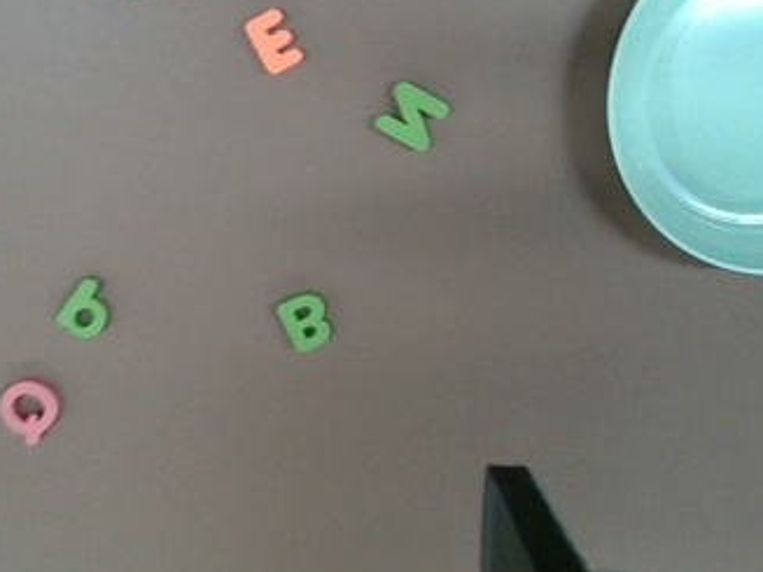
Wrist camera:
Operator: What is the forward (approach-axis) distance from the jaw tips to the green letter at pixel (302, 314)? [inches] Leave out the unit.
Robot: 13.8
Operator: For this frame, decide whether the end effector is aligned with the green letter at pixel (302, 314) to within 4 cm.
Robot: Nope
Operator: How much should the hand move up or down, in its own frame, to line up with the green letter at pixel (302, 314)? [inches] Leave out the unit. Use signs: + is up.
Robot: -2.1
